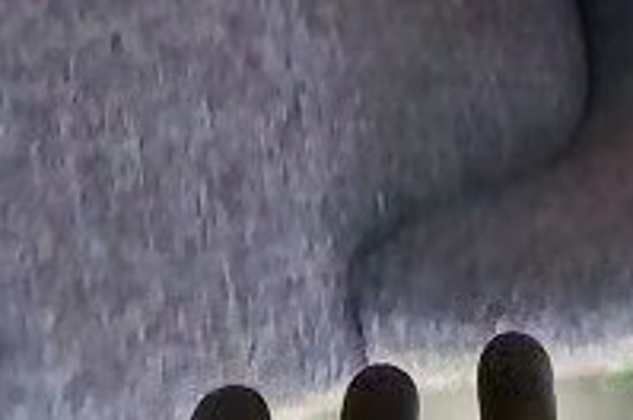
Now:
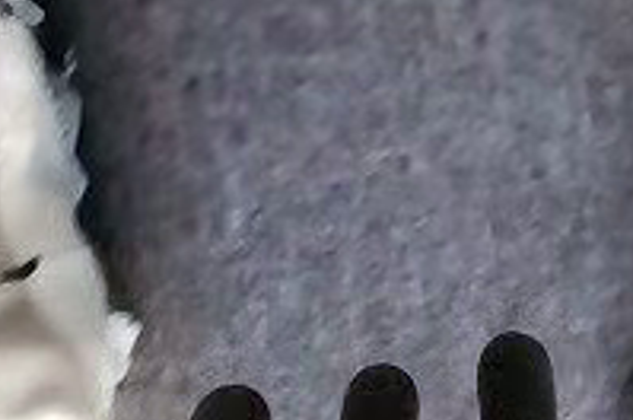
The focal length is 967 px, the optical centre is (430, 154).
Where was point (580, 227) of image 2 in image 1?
[297, 113]
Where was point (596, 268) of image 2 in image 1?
[316, 150]
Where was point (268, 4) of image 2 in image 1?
out of view
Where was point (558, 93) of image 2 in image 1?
out of view
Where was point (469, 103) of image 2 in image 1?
out of view
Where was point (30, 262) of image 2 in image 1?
out of view
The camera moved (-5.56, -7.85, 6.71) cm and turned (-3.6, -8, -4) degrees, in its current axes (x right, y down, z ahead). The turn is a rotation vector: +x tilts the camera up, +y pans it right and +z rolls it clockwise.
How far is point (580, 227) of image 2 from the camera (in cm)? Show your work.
In image 1: (297, 113)
Lens distortion: small
Without the rotation = (297, 113) rotated by (3.6, 8, 4) degrees = (438, 48)
Disparity in y = 48 - 227 = -179 px
Pixels from centre = 48 - 154 = -106 px
Depth = (focal length × move down - pixels from centre × move ahead) / disparity = (967 × (-7.85) - (-106) × 6.71) / (-179) = (-7590.95 - (-711.26)) / (-179) = -6879.69 / (-179) = 38.4 cm
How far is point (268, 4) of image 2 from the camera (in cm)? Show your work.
In image 1: out of view, so can't triangulate
Estimated depth ≈ 29.7 cm
